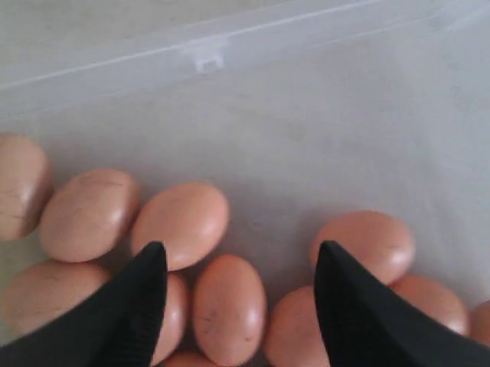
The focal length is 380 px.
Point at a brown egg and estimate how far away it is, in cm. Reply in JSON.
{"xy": [186, 217], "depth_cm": 19.7}
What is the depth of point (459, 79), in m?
0.251
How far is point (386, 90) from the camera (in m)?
0.249
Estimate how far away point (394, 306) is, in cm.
8.1
